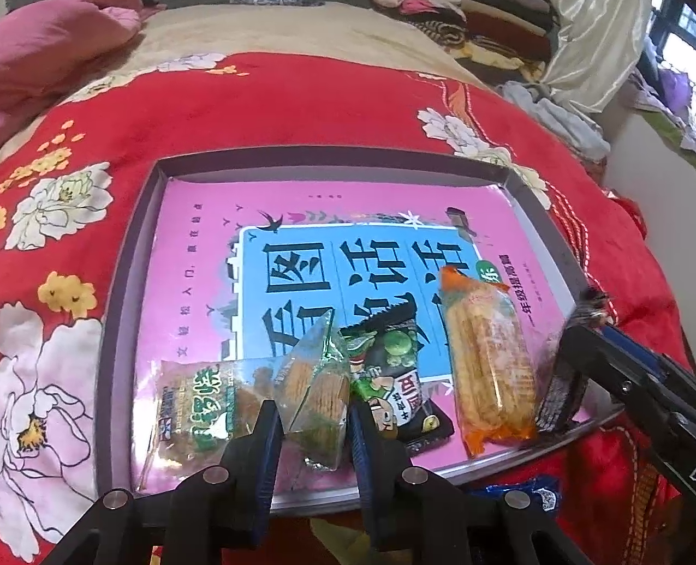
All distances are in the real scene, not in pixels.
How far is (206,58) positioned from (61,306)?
472mm

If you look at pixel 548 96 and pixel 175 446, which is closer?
pixel 175 446

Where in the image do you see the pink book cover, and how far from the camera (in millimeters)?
(195, 239), 202 millimeters

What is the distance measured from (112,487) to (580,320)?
221 millimetres

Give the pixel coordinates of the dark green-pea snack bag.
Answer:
(392, 381)

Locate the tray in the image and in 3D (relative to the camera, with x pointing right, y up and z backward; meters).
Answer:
(129,300), at (-0.118, -0.007, -0.155)

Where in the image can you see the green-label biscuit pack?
(200, 406)

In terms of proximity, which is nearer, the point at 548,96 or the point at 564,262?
the point at 564,262

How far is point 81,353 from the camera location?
0.139m

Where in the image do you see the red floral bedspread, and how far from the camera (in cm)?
(271, 109), 33.2 cm

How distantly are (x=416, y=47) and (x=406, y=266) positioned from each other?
782 mm

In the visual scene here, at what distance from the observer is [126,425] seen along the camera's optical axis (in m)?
0.125

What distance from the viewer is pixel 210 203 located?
22.2cm

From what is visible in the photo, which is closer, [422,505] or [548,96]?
[422,505]

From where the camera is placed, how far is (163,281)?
0.179m

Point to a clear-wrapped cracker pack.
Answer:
(312, 387)

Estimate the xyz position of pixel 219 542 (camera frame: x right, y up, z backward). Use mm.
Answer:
(-28, -57, -54)

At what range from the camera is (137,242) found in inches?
6.82

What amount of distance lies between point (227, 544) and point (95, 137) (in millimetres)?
386

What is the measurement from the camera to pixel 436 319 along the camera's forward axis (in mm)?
197

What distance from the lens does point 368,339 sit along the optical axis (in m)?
0.148

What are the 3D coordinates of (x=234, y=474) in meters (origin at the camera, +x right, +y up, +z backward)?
(-0.028, -0.048, -0.071)

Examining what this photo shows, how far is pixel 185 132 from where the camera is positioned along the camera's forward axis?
0.936 ft
